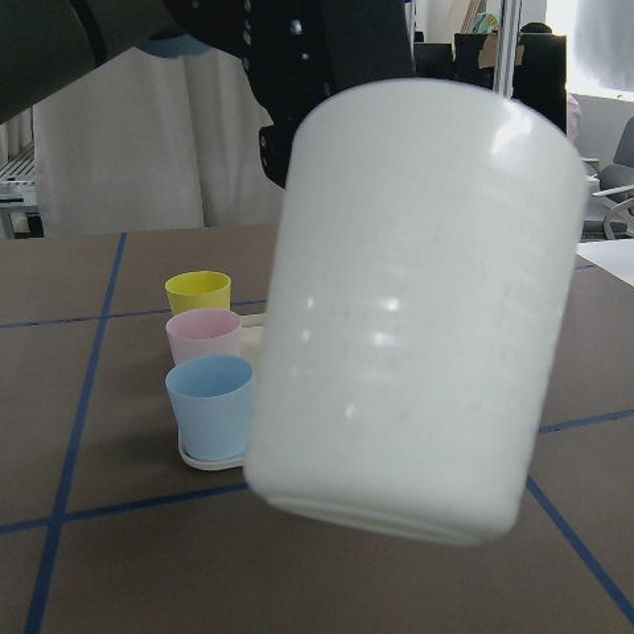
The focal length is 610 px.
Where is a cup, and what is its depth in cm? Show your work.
Pixel: (213, 412)
Edge pixels: (209, 357), (209, 461)
Size in the image = 461 - 357 = 104 px
True size ~ 9.6 cm
Depth = focal length * true size / size in the image = 610 * 9.6 / 104 = 56.3 cm
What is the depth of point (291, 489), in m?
0.13
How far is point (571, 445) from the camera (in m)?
0.60
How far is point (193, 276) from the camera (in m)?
0.76
